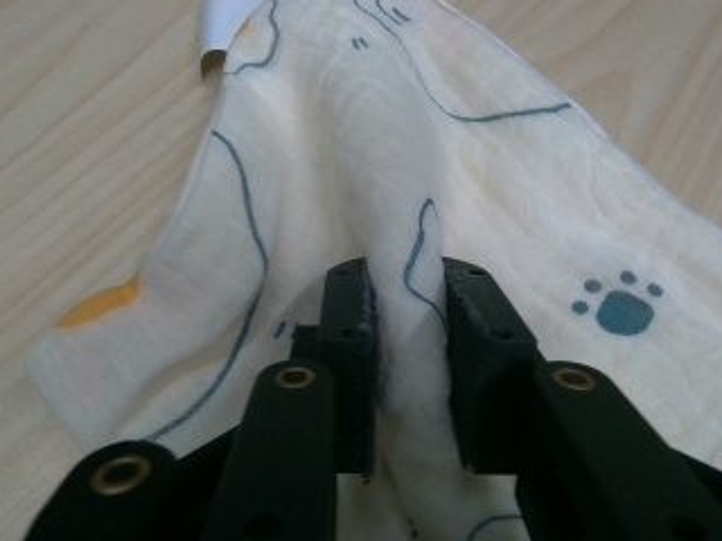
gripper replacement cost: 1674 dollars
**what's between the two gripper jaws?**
a fold of the white cloth

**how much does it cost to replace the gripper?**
it costs 1674 dollars.

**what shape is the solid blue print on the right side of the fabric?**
it's shaped like a paw print, with one big pad and four little round toes.

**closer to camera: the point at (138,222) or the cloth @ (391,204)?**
the cloth @ (391,204)

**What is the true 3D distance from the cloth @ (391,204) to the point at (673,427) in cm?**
about 8.0 centimetres

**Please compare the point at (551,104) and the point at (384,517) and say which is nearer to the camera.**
the point at (384,517)

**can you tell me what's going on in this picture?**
a black gripper is pinching a white patterned cloth that's lying on a light wood-look surface.

